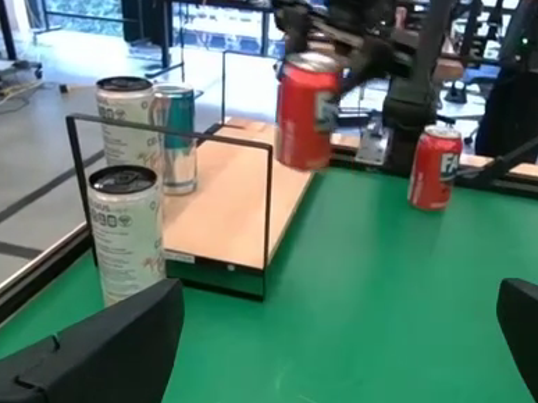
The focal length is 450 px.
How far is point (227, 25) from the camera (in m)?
3.62
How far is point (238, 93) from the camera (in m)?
3.24
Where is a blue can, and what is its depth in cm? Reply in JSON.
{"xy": [171, 96], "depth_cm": 52.0}
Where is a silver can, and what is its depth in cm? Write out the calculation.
Pixel: (124, 189)
Endpoints: (94, 237), (161, 230)
Apparent size = sqrt((161 - 94)**2 + (237 - 230)**2) = 67 px
Physical size ~ 5.4 cm
Depth = focal length * physical size / apparent size = 450 * 5.4 / 67 = 36.3 cm
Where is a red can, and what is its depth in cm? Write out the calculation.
Pixel: (310, 79)
Endpoints: (279, 109), (337, 113)
Apparent size = sqrt((337 - 279)**2 + (113 - 109)**2) = 58 px
Physical size ~ 6.2 cm
Depth = focal length * physical size / apparent size = 450 * 6.2 / 58 = 48.1 cm
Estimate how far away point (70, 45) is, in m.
4.07
